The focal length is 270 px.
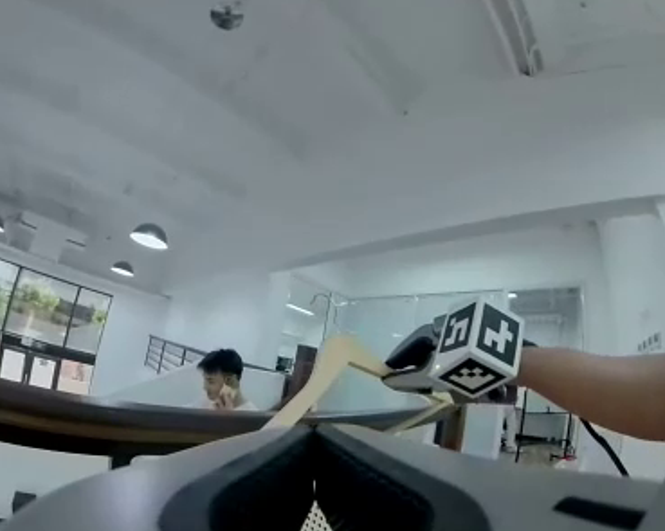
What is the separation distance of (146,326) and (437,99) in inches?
262.58

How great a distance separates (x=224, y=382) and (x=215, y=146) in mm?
3193

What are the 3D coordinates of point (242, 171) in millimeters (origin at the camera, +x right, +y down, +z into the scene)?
(-1284, -1383, 3750)

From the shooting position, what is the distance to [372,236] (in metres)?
2.272

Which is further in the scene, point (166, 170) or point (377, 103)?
point (166, 170)

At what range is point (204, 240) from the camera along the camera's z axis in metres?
4.875

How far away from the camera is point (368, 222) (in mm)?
2355

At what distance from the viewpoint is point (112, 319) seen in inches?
191.42

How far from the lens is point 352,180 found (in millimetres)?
2676

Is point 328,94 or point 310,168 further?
point 310,168

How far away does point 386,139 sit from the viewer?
2.552 m

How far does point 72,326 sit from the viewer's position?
4477mm

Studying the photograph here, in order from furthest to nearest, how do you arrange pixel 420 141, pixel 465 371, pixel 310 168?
pixel 310 168 → pixel 420 141 → pixel 465 371

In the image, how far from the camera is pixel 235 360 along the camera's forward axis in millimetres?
1272

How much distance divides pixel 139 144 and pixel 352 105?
9.600 feet

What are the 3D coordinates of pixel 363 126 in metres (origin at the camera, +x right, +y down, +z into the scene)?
(0.350, -1.530, 2.869)

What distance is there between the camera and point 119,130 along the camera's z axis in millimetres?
2886

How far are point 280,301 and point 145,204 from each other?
10.650 feet

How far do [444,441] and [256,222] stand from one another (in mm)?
3344

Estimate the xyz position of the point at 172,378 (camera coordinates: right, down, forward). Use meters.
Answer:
(-1.128, 0.792, 1.621)

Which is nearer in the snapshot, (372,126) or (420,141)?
(420,141)

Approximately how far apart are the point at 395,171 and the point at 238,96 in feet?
6.120

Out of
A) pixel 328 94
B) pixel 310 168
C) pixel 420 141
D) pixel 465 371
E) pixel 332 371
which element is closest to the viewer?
pixel 465 371
